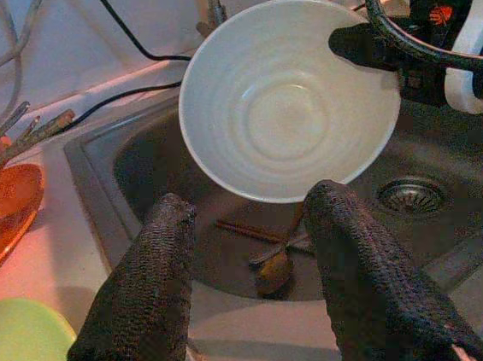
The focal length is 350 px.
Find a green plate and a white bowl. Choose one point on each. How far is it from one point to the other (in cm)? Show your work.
Green plate: pixel (8, 344), depth ≈ 18.9 cm
White bowl: pixel (281, 116), depth ≈ 29.8 cm
Gap across the image ≈ 22.2 cm
Depth gap = 29.8 − 18.9 = 10.9 cm
Straight-line distance = √(gap across the image² + depth gap²) = √(22.2² + 10.9²) = 24.7 cm
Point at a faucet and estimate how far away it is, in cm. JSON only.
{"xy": [216, 9], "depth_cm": 47.4}
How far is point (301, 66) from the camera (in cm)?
28.9
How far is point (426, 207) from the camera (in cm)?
49.8
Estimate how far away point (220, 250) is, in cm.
47.5
